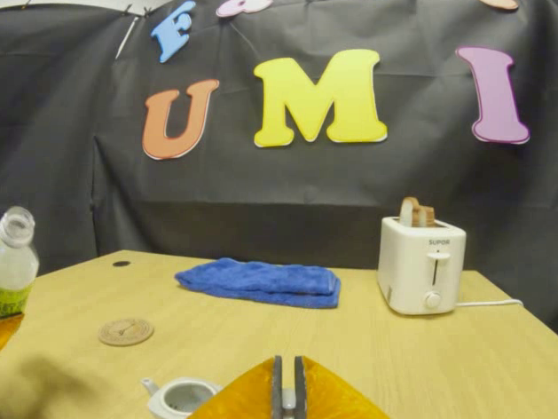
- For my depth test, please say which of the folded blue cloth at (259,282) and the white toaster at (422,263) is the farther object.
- the folded blue cloth
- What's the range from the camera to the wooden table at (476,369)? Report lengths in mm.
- 227 millimeters
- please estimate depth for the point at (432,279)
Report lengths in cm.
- 39.0 centimeters
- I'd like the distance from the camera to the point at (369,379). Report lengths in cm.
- 25.6 centimeters
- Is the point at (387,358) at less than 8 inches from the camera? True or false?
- false
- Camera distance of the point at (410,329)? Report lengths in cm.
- 36.6 centimeters
